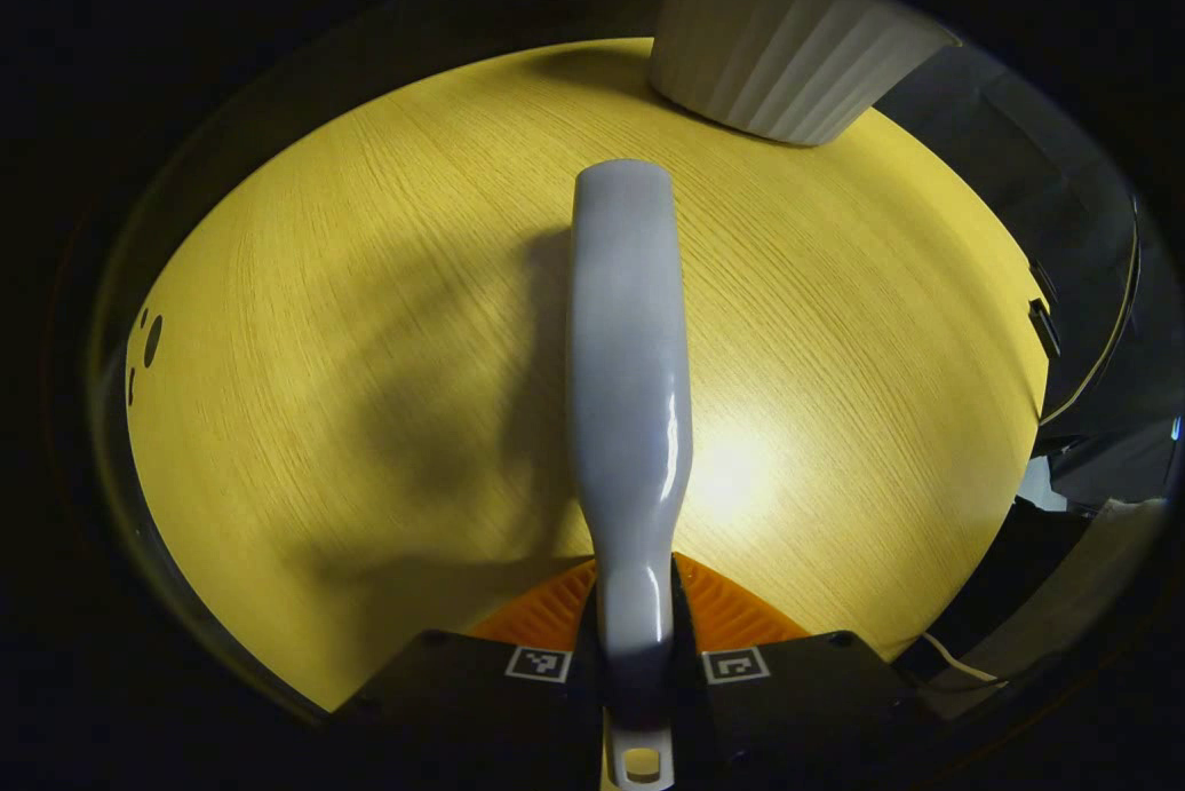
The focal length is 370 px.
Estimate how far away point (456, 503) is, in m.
0.124
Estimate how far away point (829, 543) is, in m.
0.150
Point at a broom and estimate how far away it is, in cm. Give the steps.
Pixel: (627, 363)
Edges: (575, 479), (688, 474)
Size in pixels = sqrt((688 - 575)^2 + (479 - 474)^2) = 113 px
True size: about 3.1 cm
Distance = focal length * true size / size in pixels = 370 * 3.1 / 113 = 10.2 cm
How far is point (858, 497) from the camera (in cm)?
15.6
